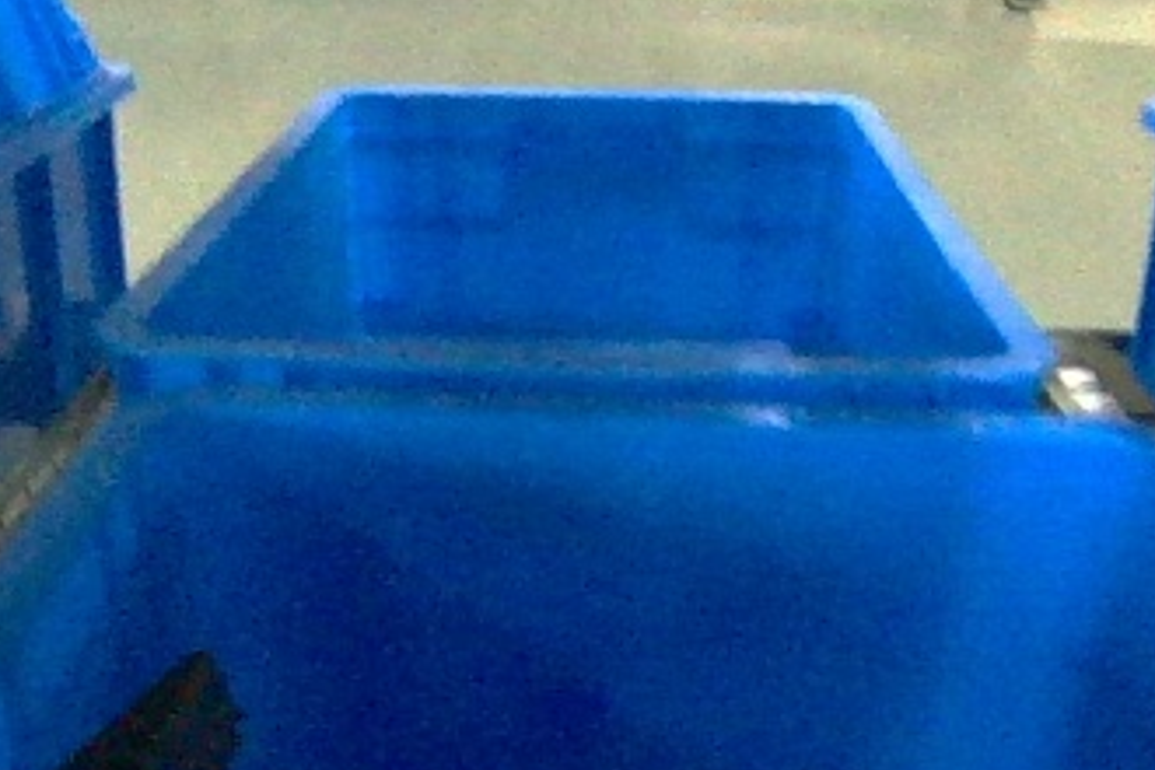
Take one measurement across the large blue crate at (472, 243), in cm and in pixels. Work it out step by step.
Actual size ≈ 32.0 cm
Edges: (185, 237), (980, 255)
Apparent size = √((980 − 185)² + (255 − 237)²) = 795 px
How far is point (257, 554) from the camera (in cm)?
43.7
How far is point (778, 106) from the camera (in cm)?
82.2
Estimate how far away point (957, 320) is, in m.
0.545
